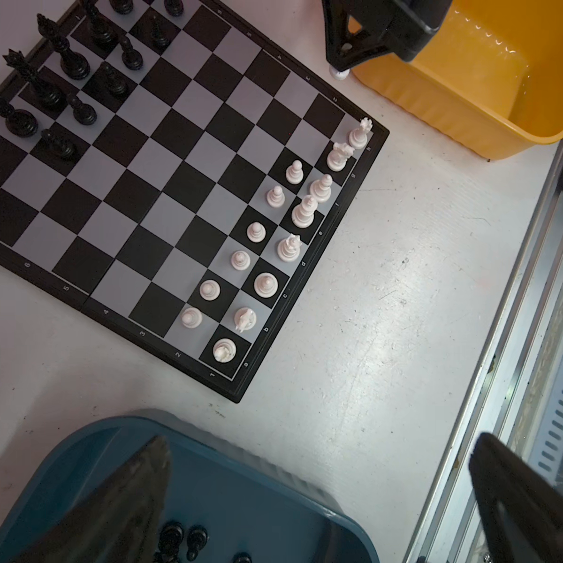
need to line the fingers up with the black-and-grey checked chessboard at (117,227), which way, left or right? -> It's left for the black-and-grey checked chessboard at (117,227).
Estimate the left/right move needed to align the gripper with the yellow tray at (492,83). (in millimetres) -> 210 mm to the right, approximately.
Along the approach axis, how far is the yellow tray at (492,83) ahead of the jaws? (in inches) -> Looks like 14.1 in.
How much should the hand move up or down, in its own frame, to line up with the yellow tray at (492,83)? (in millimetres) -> Shift 111 mm up.
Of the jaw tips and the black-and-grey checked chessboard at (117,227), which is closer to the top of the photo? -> The black-and-grey checked chessboard at (117,227) is nearer the top of the photo than the jaw tips.
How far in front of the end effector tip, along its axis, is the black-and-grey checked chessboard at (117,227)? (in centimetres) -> 18.7 cm ahead.
